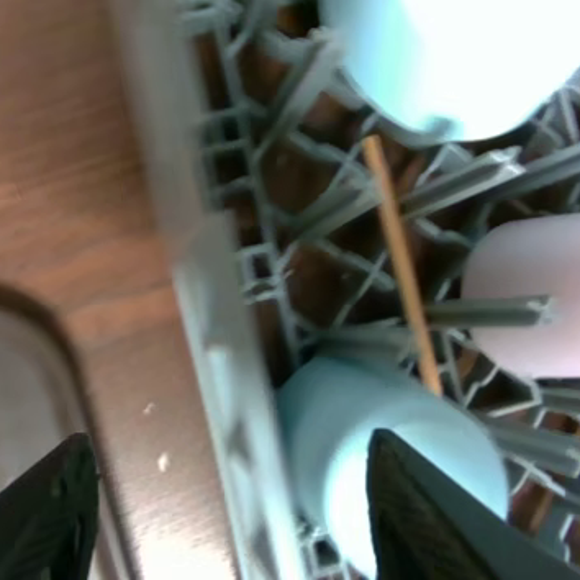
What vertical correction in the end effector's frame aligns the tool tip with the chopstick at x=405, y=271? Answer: 2.5 cm down
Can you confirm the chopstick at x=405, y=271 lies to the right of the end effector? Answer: yes
